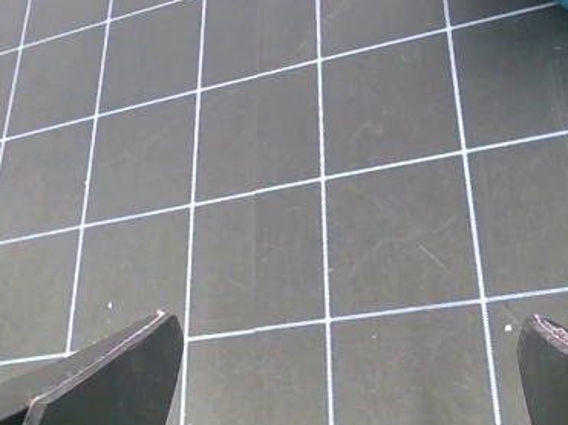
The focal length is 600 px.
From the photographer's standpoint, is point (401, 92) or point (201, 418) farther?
point (401, 92)

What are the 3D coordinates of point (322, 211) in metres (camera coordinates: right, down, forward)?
(0.028, 0.000, 0.436)

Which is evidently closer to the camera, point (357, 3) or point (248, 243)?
point (248, 243)

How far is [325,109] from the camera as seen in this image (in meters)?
0.471

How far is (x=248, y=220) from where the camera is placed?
45.8 cm

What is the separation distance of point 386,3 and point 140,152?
9.36 inches

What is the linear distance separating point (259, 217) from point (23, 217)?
0.230 meters

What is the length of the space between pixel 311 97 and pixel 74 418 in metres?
0.406

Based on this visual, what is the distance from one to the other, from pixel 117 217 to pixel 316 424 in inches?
9.58

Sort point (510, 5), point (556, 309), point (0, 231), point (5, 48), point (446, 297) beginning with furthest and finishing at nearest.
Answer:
point (5, 48), point (0, 231), point (510, 5), point (446, 297), point (556, 309)

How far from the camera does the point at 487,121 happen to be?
0.412m

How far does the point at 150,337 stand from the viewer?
13.0 centimetres

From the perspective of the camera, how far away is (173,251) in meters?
0.474

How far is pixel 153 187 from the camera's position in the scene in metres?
0.508

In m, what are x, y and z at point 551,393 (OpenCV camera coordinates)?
(0.057, 0.039, 0.120)

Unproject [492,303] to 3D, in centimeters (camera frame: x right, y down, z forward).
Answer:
(13.0, 5.7, 36.0)

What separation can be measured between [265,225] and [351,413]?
153mm

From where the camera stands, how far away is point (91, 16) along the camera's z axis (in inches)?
24.73

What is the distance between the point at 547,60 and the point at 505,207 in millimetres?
115

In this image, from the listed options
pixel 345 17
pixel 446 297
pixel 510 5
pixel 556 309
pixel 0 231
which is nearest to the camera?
pixel 556 309

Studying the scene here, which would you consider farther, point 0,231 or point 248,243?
point 0,231

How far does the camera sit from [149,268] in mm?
477

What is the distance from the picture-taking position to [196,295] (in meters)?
0.449
